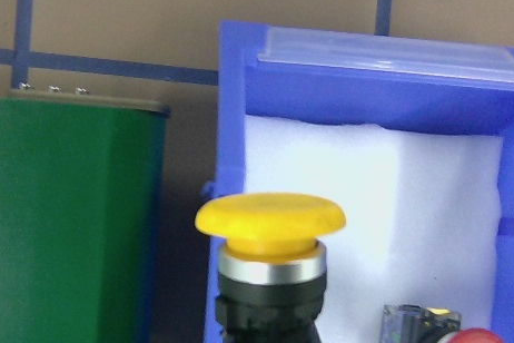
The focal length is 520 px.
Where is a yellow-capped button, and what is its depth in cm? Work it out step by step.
Pixel: (265, 226)
Edges: (196, 226), (343, 226)
Size in pixels = 343 − 196 = 147 px
Actual size ≈ 4.0 cm
Depth = focal length × actual size ÷ size in pixels = 520 × 4.0 ÷ 147 = 14.1 cm
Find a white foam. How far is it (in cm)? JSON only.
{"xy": [417, 195], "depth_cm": 32.5}
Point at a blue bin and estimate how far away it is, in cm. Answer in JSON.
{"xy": [445, 89], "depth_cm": 29.2}
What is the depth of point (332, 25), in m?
0.345
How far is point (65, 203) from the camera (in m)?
0.263
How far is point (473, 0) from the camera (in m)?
0.354
